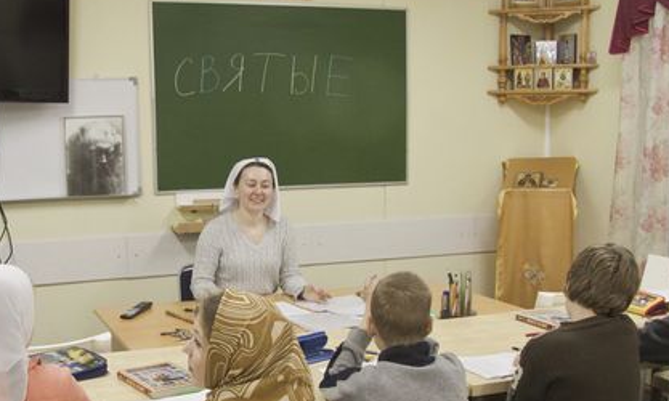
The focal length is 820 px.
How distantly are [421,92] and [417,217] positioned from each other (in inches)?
31.7

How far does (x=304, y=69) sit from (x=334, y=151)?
533 millimetres

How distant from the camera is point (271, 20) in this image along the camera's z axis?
4.80 meters

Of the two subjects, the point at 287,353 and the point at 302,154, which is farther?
the point at 302,154

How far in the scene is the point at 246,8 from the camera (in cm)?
472

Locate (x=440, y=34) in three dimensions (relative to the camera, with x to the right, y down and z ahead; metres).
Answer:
(0.68, -1.07, 5.33)

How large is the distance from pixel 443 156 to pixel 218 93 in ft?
5.23

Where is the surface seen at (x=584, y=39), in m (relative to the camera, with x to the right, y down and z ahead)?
(1.56, -1.01, 5.26)

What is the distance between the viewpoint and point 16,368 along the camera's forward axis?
5.75 ft

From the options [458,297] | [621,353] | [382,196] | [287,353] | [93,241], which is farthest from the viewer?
[382,196]

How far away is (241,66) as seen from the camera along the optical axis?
4.74 m

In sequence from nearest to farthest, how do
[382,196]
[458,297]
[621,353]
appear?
[621,353], [458,297], [382,196]

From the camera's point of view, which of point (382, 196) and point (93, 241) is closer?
point (93, 241)

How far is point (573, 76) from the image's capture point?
5332mm

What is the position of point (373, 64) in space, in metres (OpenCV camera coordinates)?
(0.24, -0.84, 5.13)

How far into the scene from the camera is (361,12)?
506 centimetres

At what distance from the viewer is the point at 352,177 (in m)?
5.12

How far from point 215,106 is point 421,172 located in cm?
146

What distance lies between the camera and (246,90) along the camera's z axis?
476cm

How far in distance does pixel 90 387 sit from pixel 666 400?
7.18 ft

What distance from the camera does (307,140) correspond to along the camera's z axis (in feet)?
16.3

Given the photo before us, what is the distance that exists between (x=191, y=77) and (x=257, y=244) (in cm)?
126

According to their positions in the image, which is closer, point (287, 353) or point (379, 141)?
point (287, 353)
